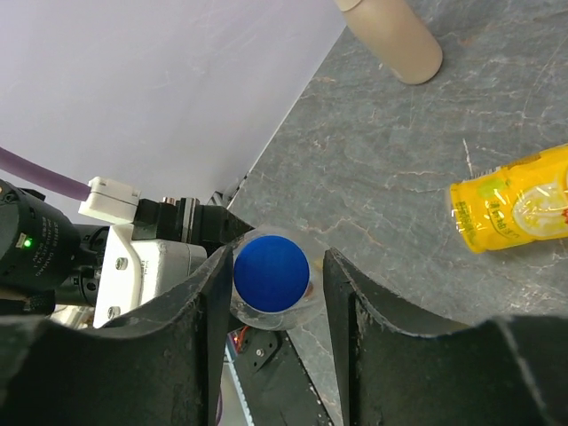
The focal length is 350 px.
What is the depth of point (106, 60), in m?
0.570
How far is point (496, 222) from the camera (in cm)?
27.5
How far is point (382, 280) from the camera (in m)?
0.401
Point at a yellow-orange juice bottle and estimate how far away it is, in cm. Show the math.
Pixel: (511, 206)
Endpoints: (506, 165), (521, 244)
Apparent span = sqrt((521 - 506)^2 + (244 - 165)^2) = 80 px
Physical span: about 6.6 cm
Depth = focal length * physical span / apparent span = 350 * 6.6 / 80 = 28.9 cm
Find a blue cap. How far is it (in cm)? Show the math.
Pixel: (271, 265)
Endpoints: (233, 273), (309, 273)
Apparent span = 309 - 233 = 76 px
Physical span: about 2.9 cm
Depth = focal length * physical span / apparent span = 350 * 2.9 / 76 = 13.4 cm
